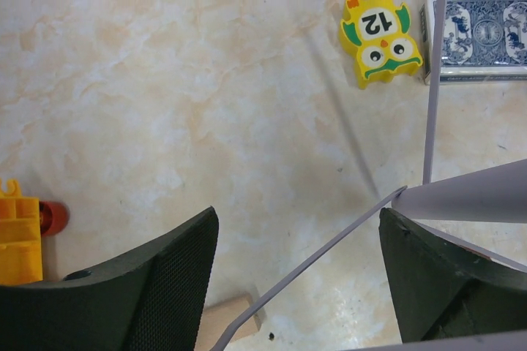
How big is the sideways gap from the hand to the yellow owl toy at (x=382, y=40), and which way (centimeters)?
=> right by 6.4 cm
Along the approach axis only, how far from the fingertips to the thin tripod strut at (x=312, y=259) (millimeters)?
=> 25 mm
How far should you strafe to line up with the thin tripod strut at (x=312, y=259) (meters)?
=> right by 0.011 m
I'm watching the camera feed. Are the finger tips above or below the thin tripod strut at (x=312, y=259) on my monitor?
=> above
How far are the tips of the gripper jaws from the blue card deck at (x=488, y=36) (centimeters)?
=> 21.2 cm
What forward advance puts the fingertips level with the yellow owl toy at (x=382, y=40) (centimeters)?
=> 15.3 cm
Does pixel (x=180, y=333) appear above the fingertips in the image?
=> no
